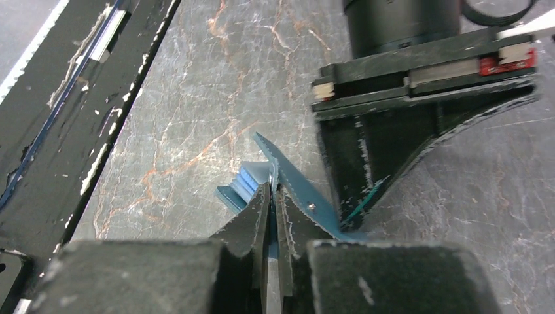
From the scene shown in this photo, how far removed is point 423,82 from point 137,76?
25.1 cm

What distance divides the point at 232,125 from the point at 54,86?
0.18m

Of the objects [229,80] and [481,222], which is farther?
[229,80]

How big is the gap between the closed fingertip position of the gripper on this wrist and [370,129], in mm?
62

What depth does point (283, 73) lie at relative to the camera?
269 mm

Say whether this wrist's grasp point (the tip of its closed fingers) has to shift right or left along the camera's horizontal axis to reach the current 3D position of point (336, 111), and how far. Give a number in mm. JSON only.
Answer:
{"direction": "right", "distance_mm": 33}

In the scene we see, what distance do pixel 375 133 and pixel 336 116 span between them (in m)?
0.03

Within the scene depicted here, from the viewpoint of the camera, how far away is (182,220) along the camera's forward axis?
0.22 metres

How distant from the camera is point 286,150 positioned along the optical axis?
0.24 m

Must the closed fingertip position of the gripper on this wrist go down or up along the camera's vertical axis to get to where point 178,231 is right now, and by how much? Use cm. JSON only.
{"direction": "down", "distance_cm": 3.9}

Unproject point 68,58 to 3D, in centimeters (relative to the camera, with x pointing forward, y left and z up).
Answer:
(28.0, 20.7, 9.9)

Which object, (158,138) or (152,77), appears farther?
(152,77)

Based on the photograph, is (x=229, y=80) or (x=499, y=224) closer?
(x=499, y=224)

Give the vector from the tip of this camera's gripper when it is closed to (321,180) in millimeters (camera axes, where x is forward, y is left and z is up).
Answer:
(77, -37, -1)

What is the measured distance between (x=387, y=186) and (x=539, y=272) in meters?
0.14

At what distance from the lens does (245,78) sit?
26.8 centimetres

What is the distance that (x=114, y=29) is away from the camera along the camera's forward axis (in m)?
0.30

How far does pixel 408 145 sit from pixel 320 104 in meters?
0.05

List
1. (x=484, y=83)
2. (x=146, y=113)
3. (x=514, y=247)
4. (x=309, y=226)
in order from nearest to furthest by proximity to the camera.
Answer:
(x=309, y=226) → (x=484, y=83) → (x=514, y=247) → (x=146, y=113)

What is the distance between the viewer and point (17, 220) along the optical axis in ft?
0.72

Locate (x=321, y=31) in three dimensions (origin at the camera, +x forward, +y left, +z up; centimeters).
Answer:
(28.9, -4.6, 13.0)

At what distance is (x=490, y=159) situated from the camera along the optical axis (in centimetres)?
22.9

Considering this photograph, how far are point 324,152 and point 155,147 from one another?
0.505ft

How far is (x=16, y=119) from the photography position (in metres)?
0.25

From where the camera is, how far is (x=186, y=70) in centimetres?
27.4

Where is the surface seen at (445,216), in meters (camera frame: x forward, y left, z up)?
(0.213, -0.128, -0.044)

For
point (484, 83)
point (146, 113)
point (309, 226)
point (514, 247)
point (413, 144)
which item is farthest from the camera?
point (146, 113)
